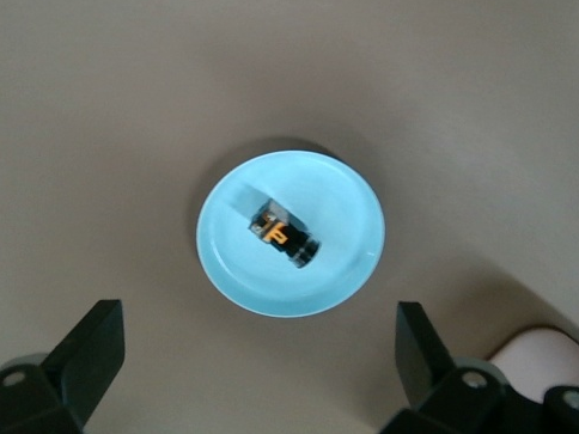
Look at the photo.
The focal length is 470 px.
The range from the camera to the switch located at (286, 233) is 43.9 centimeters.
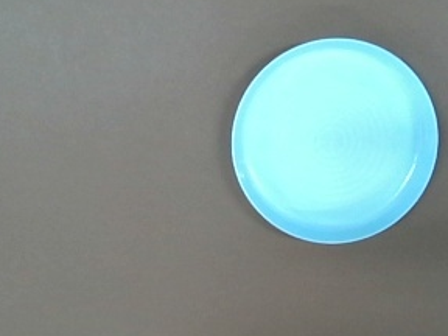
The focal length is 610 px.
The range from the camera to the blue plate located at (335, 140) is 55.8 centimeters.
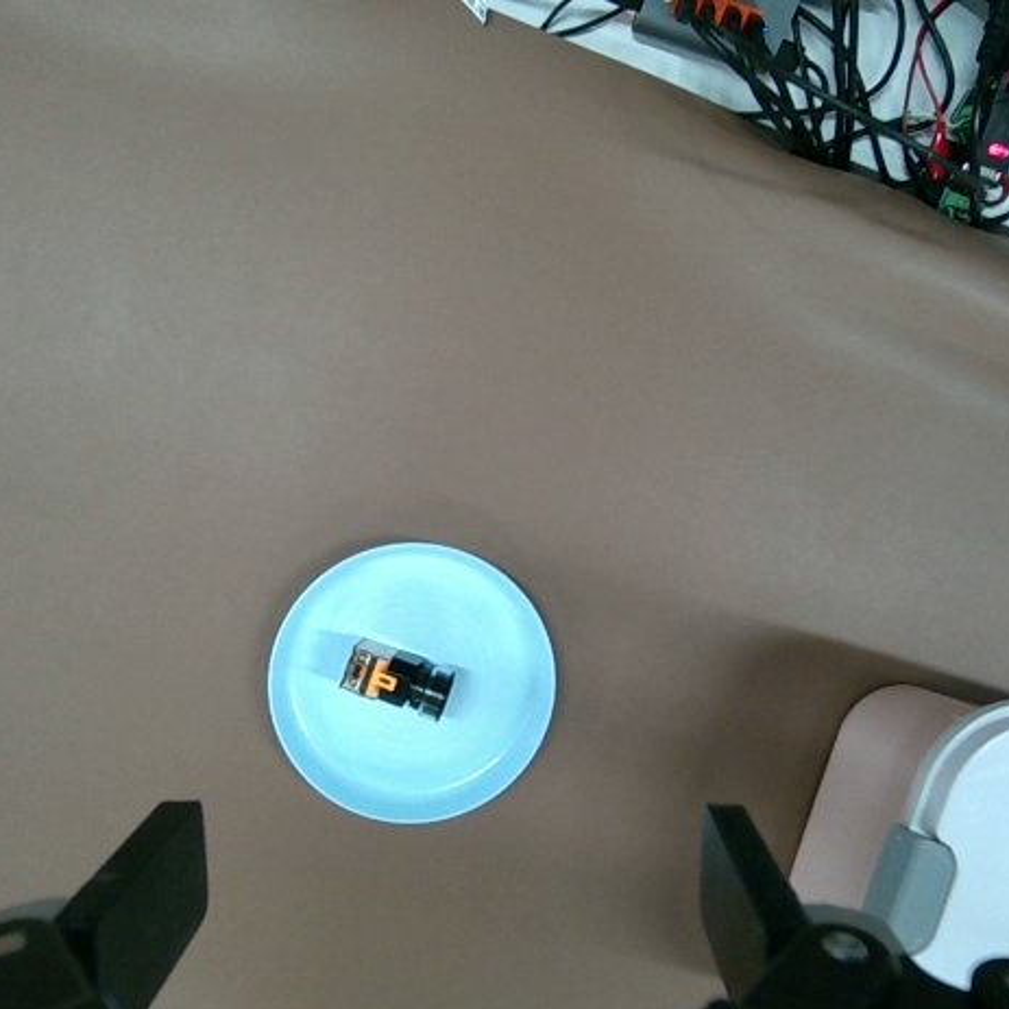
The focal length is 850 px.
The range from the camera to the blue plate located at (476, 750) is 57.0 centimeters.
